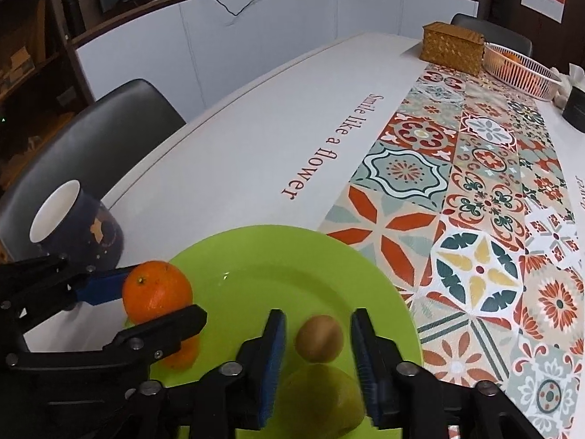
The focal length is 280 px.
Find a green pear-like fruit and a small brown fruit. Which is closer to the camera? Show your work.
Green pear-like fruit: pixel (323, 405), depth ≈ 11.9 cm
Small brown fruit: pixel (319, 339), depth ≈ 15.3 cm
Comparison: 11.9 < 15.3
Closer to the camera: green pear-like fruit
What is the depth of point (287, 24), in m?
1.027
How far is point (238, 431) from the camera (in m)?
0.145
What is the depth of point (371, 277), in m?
0.191
